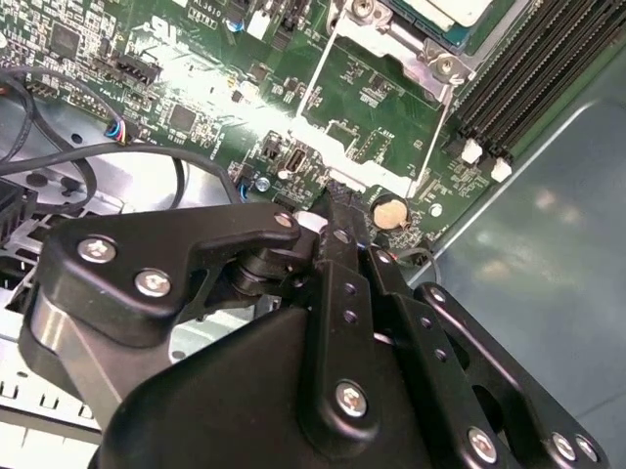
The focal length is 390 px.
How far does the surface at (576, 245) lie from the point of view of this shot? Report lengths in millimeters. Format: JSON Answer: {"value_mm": 159}
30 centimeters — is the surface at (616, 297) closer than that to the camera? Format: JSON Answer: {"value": true}
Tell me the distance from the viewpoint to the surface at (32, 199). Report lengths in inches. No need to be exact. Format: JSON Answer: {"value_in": 7}
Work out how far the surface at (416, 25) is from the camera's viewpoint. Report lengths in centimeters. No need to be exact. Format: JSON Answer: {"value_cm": 17}
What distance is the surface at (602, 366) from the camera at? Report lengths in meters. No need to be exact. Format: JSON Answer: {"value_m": 0.13}
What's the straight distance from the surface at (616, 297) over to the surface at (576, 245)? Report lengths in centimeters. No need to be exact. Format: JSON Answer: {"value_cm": 3}
